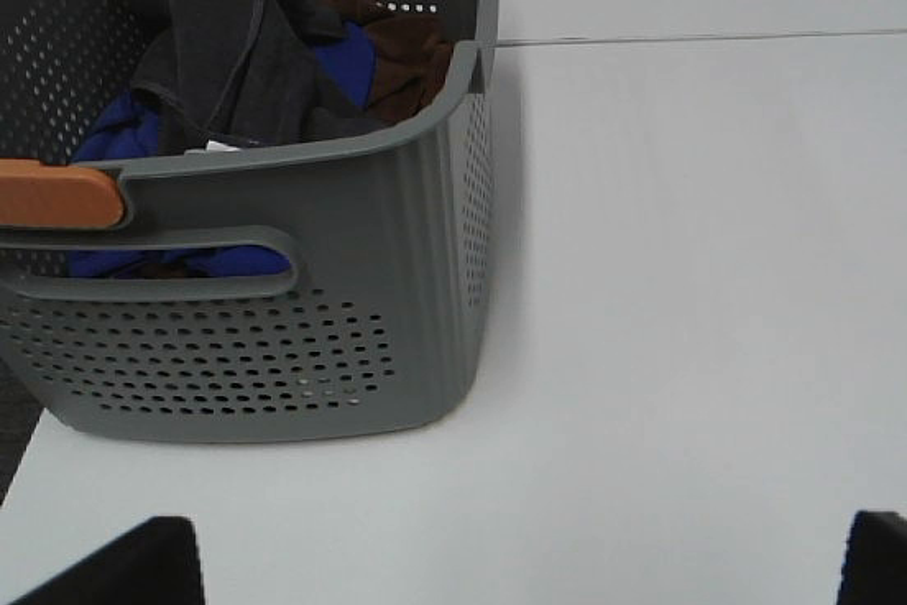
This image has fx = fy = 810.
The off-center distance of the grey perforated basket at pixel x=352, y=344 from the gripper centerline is 7.4 centimeters to the left.
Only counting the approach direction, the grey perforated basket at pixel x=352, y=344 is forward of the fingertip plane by 24.7 centimeters.
